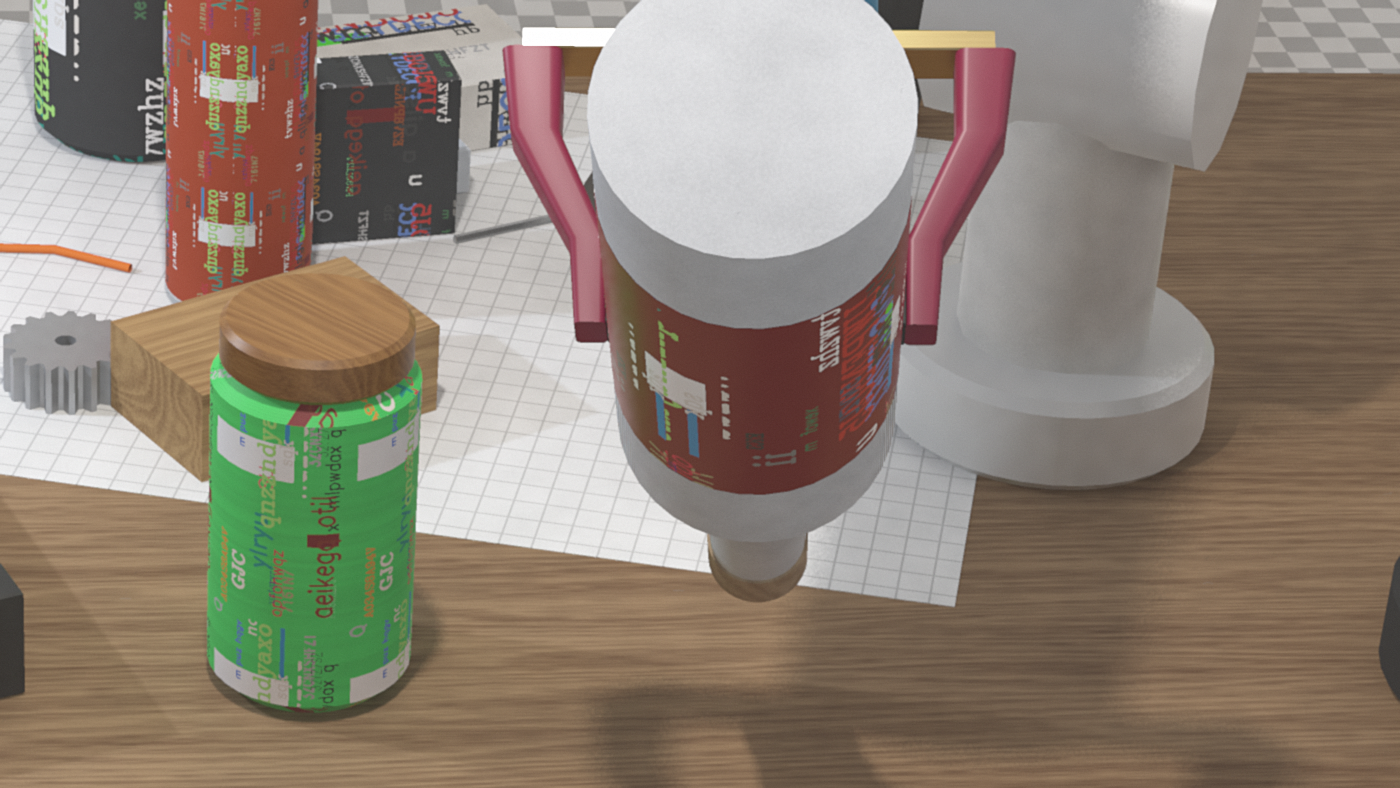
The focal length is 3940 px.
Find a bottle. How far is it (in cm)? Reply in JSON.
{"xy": [754, 264], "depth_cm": 89.3}
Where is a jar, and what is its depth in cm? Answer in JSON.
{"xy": [313, 491], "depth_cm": 116.9}
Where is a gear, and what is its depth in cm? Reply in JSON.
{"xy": [59, 362], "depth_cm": 135.7}
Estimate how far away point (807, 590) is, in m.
1.297
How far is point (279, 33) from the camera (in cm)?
137.2
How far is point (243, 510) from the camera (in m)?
1.179
